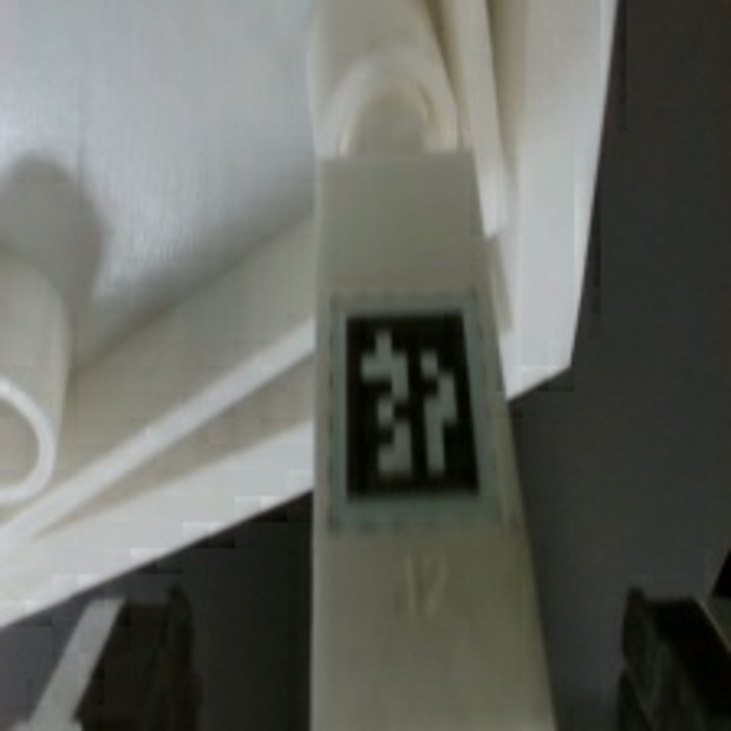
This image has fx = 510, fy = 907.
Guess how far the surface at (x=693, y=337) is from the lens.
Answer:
22.3 centimeters.
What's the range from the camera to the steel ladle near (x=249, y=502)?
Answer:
No steel ladle visible.
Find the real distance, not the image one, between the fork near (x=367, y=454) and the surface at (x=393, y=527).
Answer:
Not in the image.
